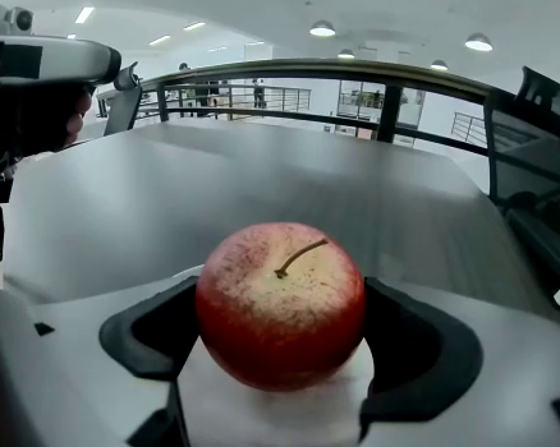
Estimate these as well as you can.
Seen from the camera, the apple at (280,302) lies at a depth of 7.0 cm.
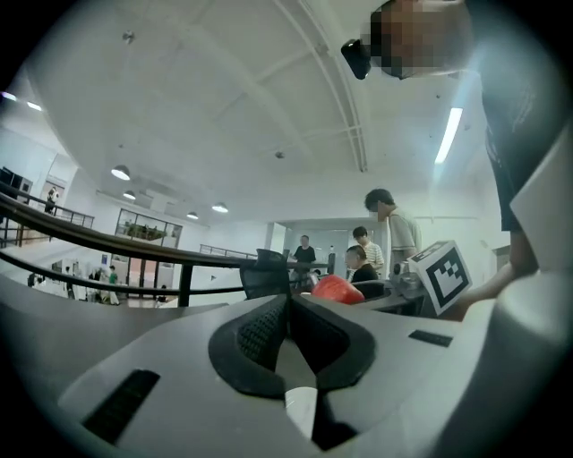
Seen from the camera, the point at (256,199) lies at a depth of 459.3 cm.
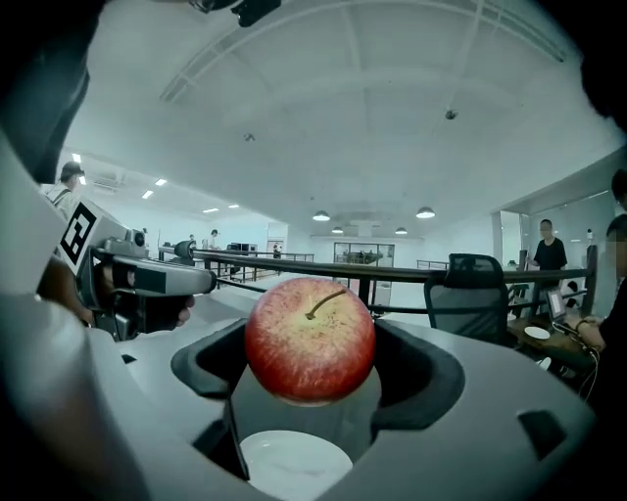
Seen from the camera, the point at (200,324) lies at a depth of 51.4 cm.
